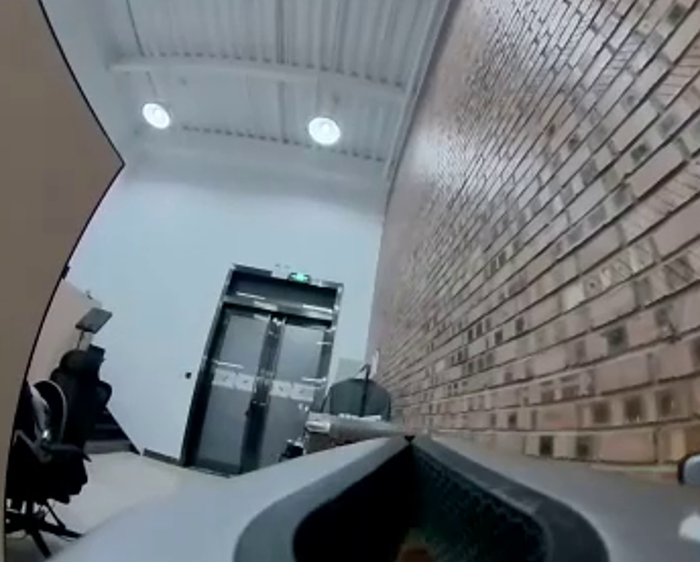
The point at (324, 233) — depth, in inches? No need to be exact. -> 197 inches.
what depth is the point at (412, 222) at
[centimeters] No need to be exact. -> 257 centimeters.
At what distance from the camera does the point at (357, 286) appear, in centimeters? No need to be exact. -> 470 centimeters.
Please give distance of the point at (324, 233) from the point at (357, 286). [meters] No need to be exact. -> 1.05 meters.
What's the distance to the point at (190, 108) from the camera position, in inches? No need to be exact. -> 196 inches.
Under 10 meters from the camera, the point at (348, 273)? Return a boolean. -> True
